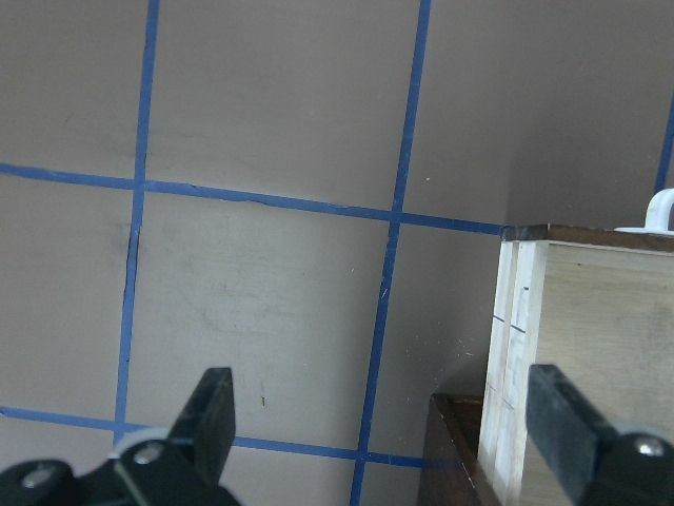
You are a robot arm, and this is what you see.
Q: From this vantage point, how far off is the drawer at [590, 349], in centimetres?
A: 33.5 cm.
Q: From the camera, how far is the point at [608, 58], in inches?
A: 17.4 in.
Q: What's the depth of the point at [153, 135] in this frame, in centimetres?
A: 44.7 cm.
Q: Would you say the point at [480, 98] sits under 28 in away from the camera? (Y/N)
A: Y.
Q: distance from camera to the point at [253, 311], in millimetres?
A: 466 mm.
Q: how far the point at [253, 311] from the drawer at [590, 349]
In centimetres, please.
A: 28.6 cm.
